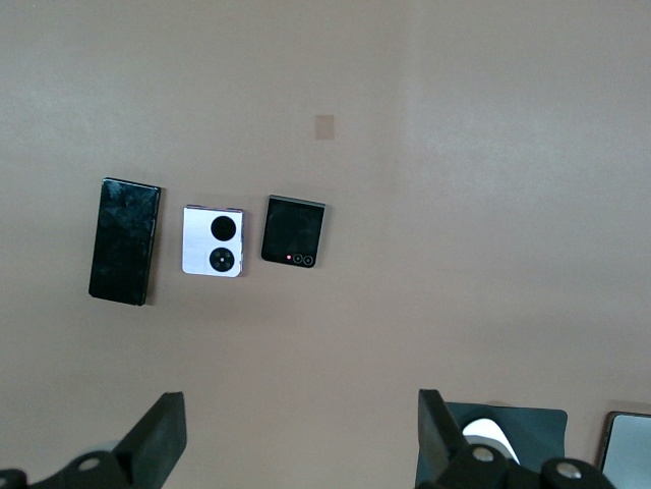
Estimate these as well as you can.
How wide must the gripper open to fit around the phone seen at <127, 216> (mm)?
Roughly 73 millimetres.

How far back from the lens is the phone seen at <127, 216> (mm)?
The depth is 494 millimetres.

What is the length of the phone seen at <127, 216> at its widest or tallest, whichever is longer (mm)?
Probably 155 millimetres.

